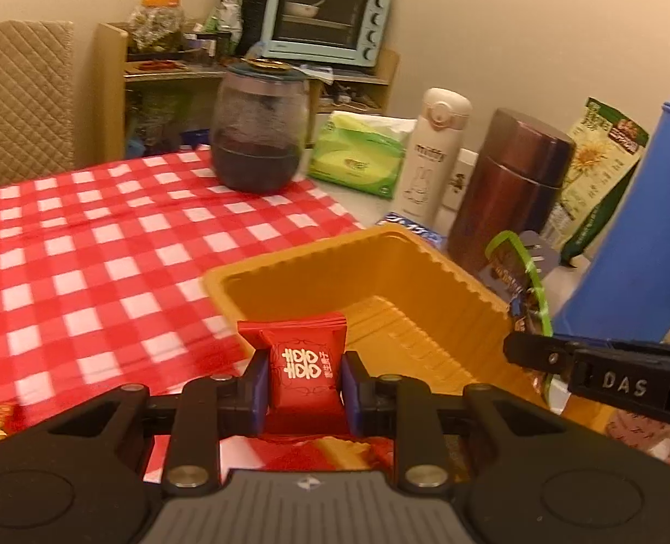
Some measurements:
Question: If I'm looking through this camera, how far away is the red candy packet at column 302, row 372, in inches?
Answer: 5.3 inches or so.

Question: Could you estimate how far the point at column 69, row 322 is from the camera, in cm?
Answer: 28.2 centimeters.

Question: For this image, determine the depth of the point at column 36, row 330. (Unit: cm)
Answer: Close to 26.4 centimeters.

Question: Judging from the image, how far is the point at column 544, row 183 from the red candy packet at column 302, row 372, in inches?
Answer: They're about 15.5 inches apart.

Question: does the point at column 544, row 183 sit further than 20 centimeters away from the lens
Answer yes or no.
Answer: yes

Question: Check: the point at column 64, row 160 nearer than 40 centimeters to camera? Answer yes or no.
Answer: no

